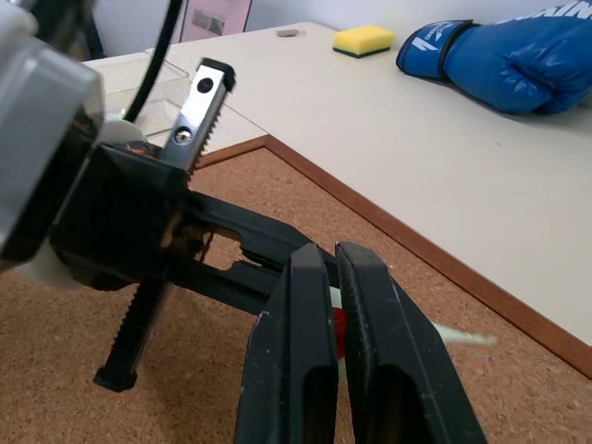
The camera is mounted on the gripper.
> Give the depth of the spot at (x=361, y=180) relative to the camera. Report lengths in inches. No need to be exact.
14
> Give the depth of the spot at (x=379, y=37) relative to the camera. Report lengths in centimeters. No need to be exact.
70
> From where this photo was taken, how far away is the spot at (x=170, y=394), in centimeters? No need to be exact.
17
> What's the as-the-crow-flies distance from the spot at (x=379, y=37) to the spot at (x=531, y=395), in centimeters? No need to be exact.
68
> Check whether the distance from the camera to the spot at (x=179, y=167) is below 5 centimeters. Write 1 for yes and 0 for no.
0
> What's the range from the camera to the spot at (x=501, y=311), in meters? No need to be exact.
0.21
